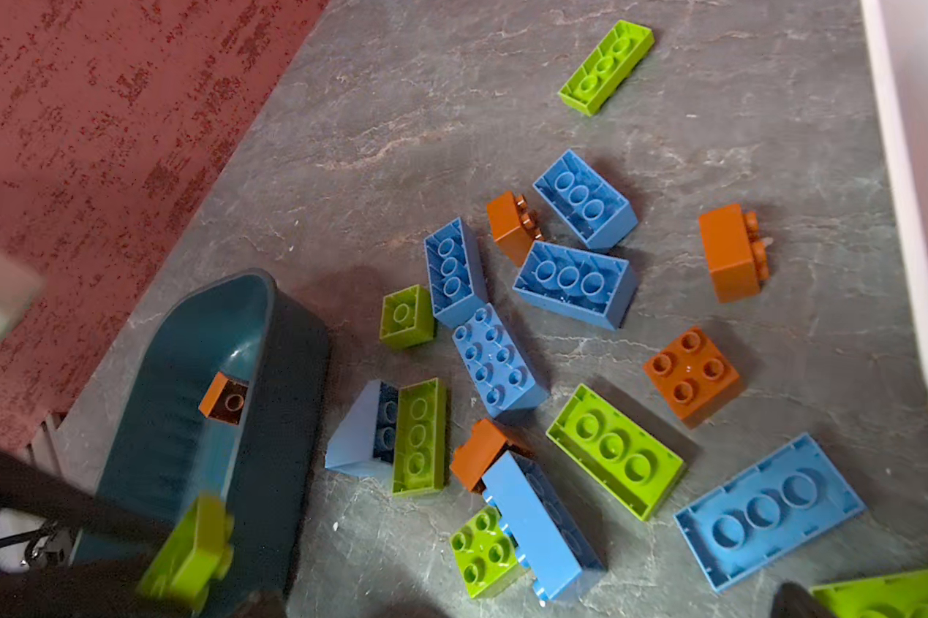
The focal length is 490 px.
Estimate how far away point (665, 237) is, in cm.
28.0
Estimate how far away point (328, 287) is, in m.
0.427
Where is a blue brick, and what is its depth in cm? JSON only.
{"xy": [787, 500], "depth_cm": 19.6}
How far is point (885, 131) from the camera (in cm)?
17.3
